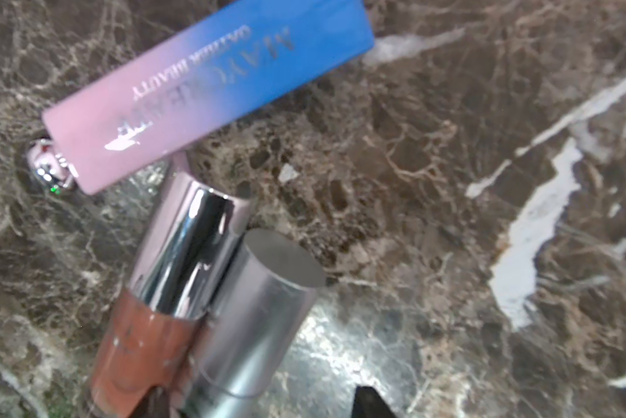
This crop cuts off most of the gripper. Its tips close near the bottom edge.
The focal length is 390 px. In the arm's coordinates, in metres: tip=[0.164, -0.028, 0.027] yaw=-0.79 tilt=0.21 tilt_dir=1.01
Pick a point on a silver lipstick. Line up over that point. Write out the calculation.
Silver lipstick: at (252, 315)
Going straight down, the gripper lands at: (261, 402)
Offset right in the image ≈ -0.002 m
Offset up in the image ≈ 0.024 m
Image right, in the arm's axes = (cos(yaw), sin(yaw)) = (cos(-0.79), sin(-0.79)) = (0.704, -0.710)
Image up, in the arm's axes = (-sin(yaw), cos(yaw)) = (0.710, 0.704)
Move = offset right · image right + offset up · image up = -0.002 · (0.704, -0.710) + 0.024 · (0.710, 0.704) = (0.016, 0.018) m
New position = tip + move = (0.164, -0.028) + (0.016, 0.018) = (0.180, -0.010) m
Distance to move = √(0.016² + 0.018²) = 0.024 m
Lined up before moving (within 0.02 m)? 0.024 ≥ 0.02, so no
